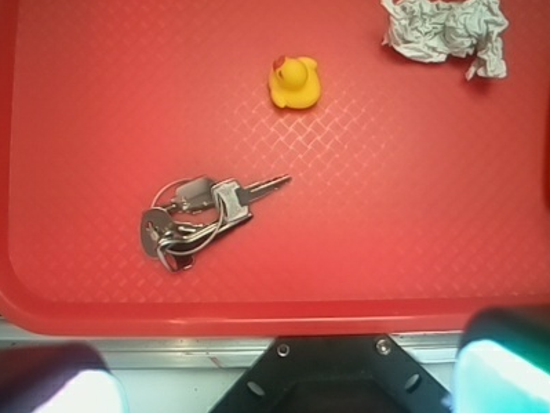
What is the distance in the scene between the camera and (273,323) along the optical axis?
0.28m

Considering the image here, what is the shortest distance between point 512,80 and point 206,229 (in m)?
0.23

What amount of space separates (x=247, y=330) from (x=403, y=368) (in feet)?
0.31

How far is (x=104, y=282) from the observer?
11.49 inches

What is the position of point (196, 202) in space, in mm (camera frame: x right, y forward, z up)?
(-50, 291, 3)

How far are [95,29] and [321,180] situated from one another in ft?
0.60

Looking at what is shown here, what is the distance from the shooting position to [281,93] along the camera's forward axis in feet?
0.94

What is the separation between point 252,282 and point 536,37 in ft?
0.83

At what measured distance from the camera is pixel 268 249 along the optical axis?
0.29 m

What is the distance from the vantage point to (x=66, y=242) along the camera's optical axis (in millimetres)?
294

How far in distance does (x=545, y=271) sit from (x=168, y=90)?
27.3 cm

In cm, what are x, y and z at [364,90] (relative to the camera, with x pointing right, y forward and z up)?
(5.8, 29.6, 7.6)

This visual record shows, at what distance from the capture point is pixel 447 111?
29.4 centimetres

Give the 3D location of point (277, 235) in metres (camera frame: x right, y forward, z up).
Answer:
(0.002, 0.291, -0.018)

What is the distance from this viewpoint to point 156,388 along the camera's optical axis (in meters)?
0.29

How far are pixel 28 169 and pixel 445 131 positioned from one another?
10.82 inches

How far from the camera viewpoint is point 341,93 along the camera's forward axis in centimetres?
29.7

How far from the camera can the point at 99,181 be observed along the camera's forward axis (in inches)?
11.69
